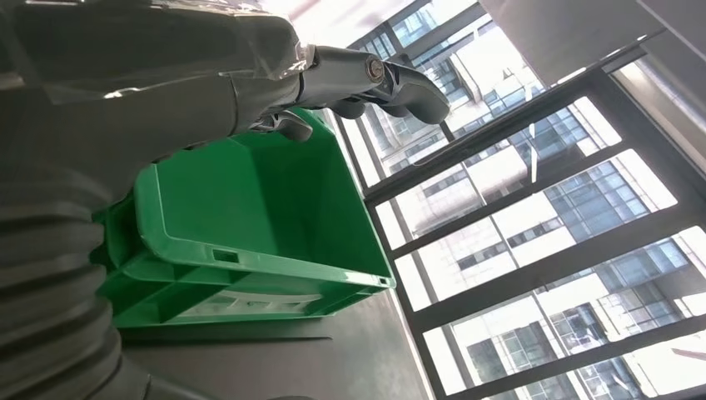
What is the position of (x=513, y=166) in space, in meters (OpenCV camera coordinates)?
(1.149, -0.223, 2.576)

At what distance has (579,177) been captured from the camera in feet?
7.903

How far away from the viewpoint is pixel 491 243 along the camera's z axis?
2.547 meters

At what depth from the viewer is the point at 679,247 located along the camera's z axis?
2145 millimetres

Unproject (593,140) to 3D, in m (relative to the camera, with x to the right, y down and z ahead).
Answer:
(1.622, -0.385, 2.409)

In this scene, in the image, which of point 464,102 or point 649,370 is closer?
point 649,370

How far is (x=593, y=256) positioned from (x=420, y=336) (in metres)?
1.267

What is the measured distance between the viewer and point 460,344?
2.506 m

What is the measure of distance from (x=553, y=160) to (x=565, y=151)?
100 mm

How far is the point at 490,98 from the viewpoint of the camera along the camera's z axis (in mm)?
2805

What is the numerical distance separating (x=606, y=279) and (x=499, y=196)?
0.829m

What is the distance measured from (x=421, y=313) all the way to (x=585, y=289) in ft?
3.542

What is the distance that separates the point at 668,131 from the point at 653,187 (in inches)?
14.24

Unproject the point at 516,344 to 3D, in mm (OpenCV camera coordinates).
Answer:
(1087, 981, 2378)

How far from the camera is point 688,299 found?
81.84 inches

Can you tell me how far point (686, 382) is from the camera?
199.9 cm

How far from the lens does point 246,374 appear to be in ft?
0.901

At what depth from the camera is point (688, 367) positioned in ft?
6.584

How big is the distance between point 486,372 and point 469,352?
0.158 m
